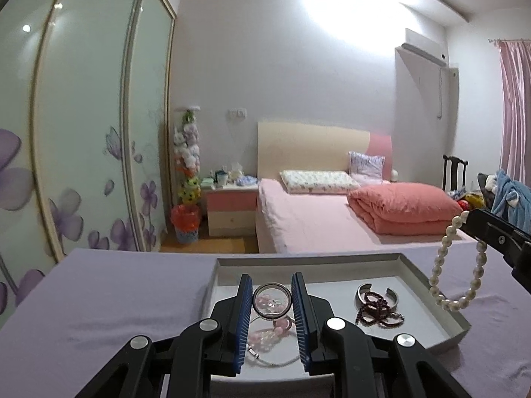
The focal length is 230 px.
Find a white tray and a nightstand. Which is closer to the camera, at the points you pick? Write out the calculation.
White tray: pixel (333, 279), depth ≈ 35.2 cm
Nightstand: pixel (231, 205), depth ≈ 194.7 cm
Depths: 35.2 < 194.7
Closer: white tray
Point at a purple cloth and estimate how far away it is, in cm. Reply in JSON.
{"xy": [98, 299], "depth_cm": 26.2}
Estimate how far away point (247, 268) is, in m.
0.347
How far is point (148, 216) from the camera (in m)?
1.599
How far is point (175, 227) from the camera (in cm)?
186.8
